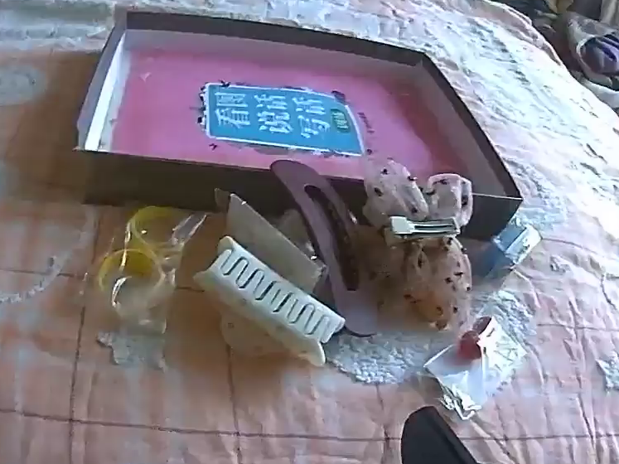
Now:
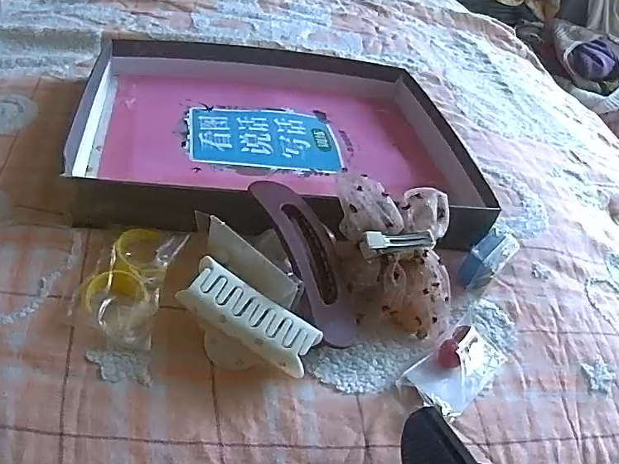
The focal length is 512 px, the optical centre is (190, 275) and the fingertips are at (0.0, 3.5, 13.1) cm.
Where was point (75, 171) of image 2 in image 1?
[88, 145]
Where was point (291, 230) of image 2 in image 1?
[314, 212]
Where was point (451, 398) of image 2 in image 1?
[471, 391]
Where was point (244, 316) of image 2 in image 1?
[265, 301]
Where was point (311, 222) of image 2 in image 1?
[335, 204]
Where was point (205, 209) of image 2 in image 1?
[225, 187]
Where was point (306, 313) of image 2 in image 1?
[328, 299]
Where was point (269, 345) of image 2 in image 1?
[291, 332]
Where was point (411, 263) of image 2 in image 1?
[435, 251]
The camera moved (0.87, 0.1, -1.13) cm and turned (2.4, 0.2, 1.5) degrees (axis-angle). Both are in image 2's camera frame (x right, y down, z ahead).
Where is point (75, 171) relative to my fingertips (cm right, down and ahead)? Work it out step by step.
In image 1: (88, 145)
Lens distortion: small
With the camera's turn undone = (88, 145) rotated by (-2.4, -0.2, -1.5) degrees = (84, 170)
Parallax in x = 84 - 75 = 9 px, too small to triangulate
Estimated depth ≈ 33.1 cm
Right of the camera ≈ -7.6 cm
Down from the camera ≈ -6.9 cm
From the fingertips = (right, down, depth) - fingertips = (-7.6, -6.9, 33.1) - (0.0, 3.5, 13.1) = (-7.6, -10.4, 20.0) cm
Would closing now pinch that exact spot? no
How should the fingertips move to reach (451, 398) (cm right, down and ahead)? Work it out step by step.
In image 1: (471, 391)
Lens distortion: too large to triangulate
Estimated depth ≈ 24.9 cm
Right of the camera ≈ 14.3 cm
Down from the camera ≈ 6.8 cm
From the fingertips = (right, down, depth) - fingertips = (14.3, 6.8, 24.9) - (0.0, 3.5, 13.1) = (14.3, 3.3, 11.8) cm
Would closing now pinch that exact spot? no
